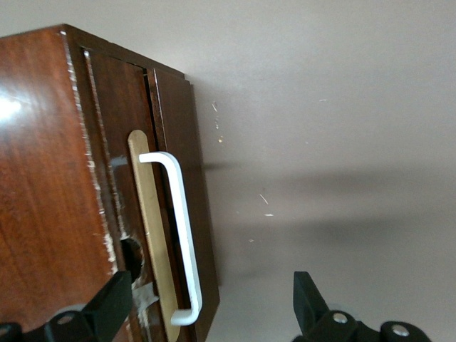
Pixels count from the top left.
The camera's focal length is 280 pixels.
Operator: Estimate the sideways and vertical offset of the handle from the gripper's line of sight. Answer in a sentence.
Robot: That's 1.3 in left and 3.0 in down.
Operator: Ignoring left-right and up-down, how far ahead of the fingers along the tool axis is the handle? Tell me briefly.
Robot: Approx. 3.1 in.
